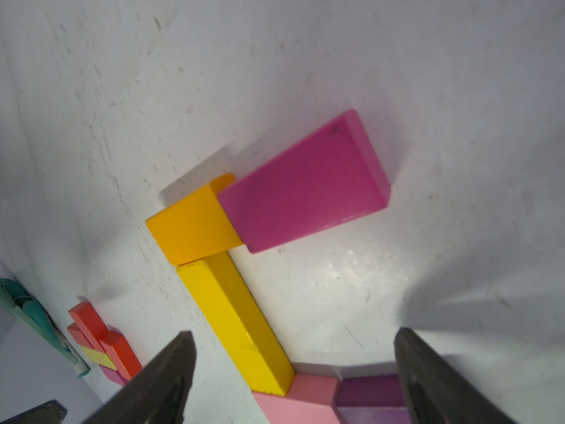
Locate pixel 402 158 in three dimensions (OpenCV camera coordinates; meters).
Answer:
(0.039, -0.016, 0.074)

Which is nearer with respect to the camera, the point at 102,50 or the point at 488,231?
the point at 488,231

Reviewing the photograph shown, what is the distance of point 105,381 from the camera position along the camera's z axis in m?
0.47

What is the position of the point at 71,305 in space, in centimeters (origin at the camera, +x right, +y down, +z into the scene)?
(-29.5, 12.2, 34.8)

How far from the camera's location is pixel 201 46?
0.301 ft

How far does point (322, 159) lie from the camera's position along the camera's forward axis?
0.07 metres

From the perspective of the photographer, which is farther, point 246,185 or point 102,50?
point 102,50

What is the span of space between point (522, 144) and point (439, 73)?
0.03 metres

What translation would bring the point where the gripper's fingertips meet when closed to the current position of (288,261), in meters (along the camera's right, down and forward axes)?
(-0.002, -0.026, 0.020)

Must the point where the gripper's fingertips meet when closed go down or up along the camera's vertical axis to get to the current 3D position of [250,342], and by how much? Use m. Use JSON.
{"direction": "down", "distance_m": 0.018}

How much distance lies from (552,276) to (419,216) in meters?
0.04

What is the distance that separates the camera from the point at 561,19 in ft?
0.16

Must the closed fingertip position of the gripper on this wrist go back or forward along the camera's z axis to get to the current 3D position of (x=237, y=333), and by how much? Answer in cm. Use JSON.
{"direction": "forward", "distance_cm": 4.0}

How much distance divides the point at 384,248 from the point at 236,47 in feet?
0.29

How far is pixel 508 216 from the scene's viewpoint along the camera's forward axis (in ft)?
0.22

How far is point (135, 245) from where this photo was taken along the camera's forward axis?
183 millimetres

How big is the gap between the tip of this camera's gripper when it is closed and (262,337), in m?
0.05

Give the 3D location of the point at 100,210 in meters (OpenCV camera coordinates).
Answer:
(-0.138, -0.002, 0.187)

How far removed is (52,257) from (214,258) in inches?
11.60

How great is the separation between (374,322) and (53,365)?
0.82 meters

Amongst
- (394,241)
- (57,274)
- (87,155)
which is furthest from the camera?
(57,274)

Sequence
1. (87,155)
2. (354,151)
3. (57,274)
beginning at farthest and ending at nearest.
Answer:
(57,274) → (87,155) → (354,151)

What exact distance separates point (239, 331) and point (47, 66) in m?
0.18

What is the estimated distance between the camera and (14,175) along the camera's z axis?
0.24 metres

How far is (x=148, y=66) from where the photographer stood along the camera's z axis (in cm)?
10.8

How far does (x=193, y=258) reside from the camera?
127 mm

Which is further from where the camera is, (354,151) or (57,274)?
(57,274)
